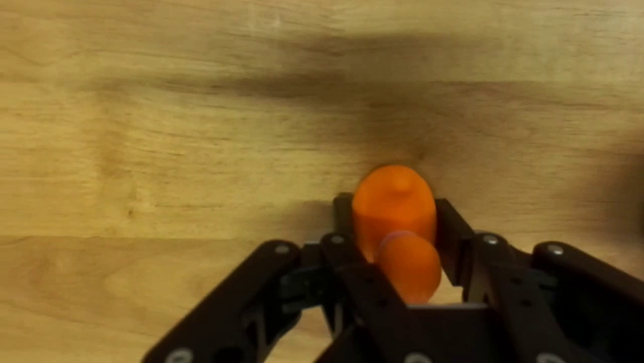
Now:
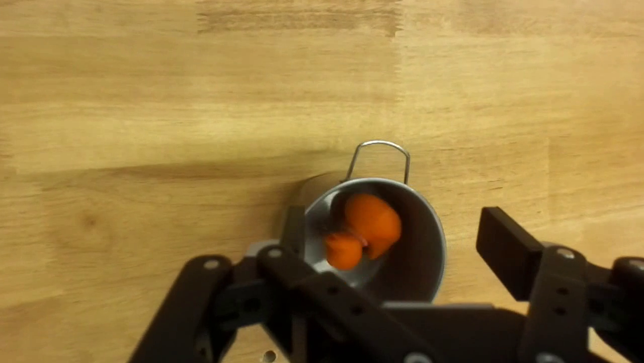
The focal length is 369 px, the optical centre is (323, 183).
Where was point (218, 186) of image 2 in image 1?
[606, 122]
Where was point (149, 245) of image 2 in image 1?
[483, 196]
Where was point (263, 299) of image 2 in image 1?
on the gripper
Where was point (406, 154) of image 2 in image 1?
out of view
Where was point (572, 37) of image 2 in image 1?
out of view
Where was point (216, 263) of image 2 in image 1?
on the gripper
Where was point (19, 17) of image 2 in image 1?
out of view
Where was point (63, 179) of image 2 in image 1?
[398, 93]
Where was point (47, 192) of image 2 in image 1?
[374, 109]
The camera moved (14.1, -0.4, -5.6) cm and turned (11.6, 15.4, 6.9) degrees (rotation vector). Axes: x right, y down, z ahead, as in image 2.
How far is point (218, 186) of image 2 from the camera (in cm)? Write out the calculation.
In image 1: (606, 122)
Lens distortion: small
Corrected for the turn = (606, 122) rotated by (-11.6, -15.4, -6.9) degrees = (466, 178)
Shift in x = 466 - 218 = 248 px
Pixels from centre = 466 - 323 = 143 px
Depth = (focal length × move right - pixels from centre × move ahead) / shift = (369 × 14.1 - 143 × (-5.6)) / 248 = (5202.9 - (-800.8)) / 248 = 6003.7 / 248 = 24.2 cm
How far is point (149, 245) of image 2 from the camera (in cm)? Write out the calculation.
In image 1: (483, 196)
Lens distortion: small
Corrected for the turn = (483, 196) rotated by (-11.6, -15.4, -6.9) degrees = (382, 256)
Shift in x = 382 - 149 = 233 px
Pixels from centre = 382 - 323 = 59 px
Depth = (focal length × move right - pixels from centre × move ahead) / shift = (369 × 14.1 - 59 × (-5.6)) / 233 = (5202.9 - (-330.4)) / 233 = 5533.3 / 233 = 23.7 cm
